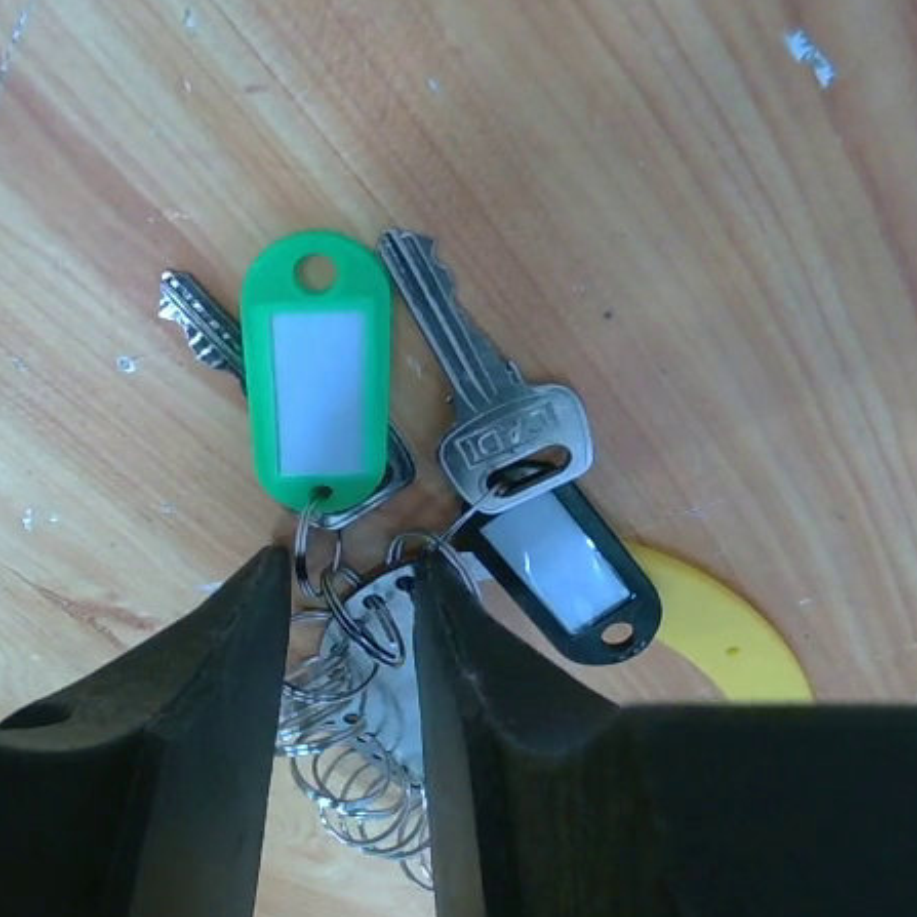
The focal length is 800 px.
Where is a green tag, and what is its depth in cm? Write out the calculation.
Pixel: (319, 300)
Edge pixels: (247, 372), (390, 372)
Span in pixels = 390 - 247 = 143 px
Real span ~ 2.2 cm
Depth = focal length * real span / span in pixels = 800 * 2.2 / 143 = 12.3 cm
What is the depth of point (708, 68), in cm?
10.0
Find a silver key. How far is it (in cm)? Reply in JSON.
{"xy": [509, 419], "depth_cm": 12.9}
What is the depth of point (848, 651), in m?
0.176
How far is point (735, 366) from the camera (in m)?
0.128
